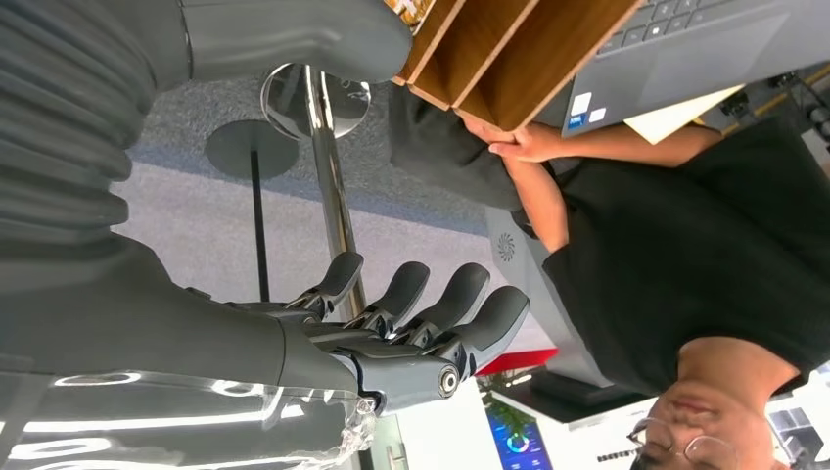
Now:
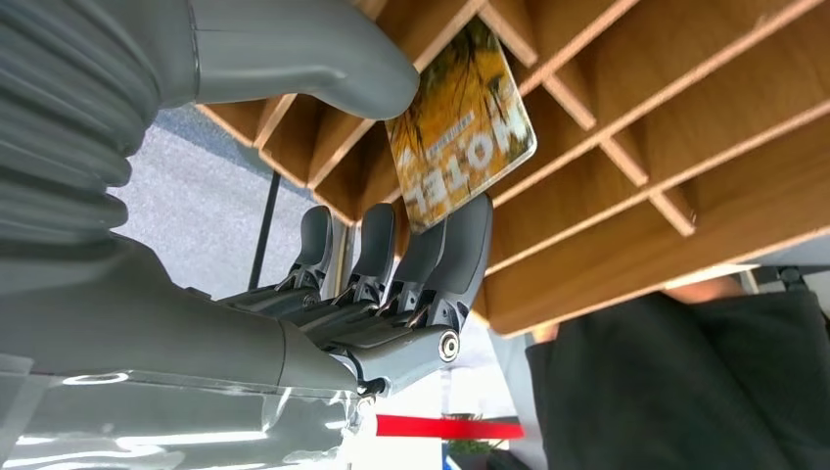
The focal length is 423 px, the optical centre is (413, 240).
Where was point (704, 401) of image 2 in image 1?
[716, 250]
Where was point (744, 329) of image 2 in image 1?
[735, 173]
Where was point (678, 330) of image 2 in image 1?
[676, 194]
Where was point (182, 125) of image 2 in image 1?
[149, 152]
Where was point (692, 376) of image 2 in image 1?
[699, 231]
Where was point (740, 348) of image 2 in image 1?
[736, 191]
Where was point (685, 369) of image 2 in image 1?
[691, 227]
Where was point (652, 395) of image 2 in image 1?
[667, 260]
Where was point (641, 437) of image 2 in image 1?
[667, 301]
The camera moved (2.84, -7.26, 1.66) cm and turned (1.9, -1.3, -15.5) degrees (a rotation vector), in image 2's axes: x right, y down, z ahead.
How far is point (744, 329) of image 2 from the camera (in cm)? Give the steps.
Match in image 1: (735, 173)
Lens distortion: small
Corrected for the turn = (735, 173) rotated by (-1.9, 1.3, 15.5) degrees = (754, 277)
Shift in y = 277 - 329 = -52 px
Pixels from centre = 277 - 240 = 37 px
Depth = (focal length · move down - pixels from centre · move ahead) / shift = (423 · (-7.26) - 37 · 1.66) / (-52) = (-3070.98 - 61.42) / (-52) = -3132.4 / (-52) = 60.2 cm
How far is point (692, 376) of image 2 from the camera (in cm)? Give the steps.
Match in image 1: (699, 231)
Lens distortion: small
Corrected for the turn = (699, 231) rotated by (-1.9, 1.3, 15.5) degrees = (704, 324)
Shift in y = 324 - 376 = -52 px
Pixels from centre = 324 - 240 = 84 px
Depth = (focal length · move down - pixels from centre · move ahead) / shift = (423 · (-7.26) - 84 · 1.66) / (-52) = (-3070.98 - 139.44) / (-52) = -3210.42 / (-52) = 61.7 cm
